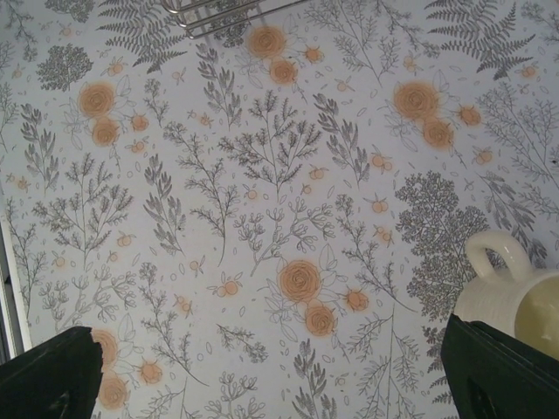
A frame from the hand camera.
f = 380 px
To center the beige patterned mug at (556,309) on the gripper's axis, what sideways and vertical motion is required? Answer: Right by 24 cm / down by 15 cm
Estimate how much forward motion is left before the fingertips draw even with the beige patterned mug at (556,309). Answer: About 19 cm
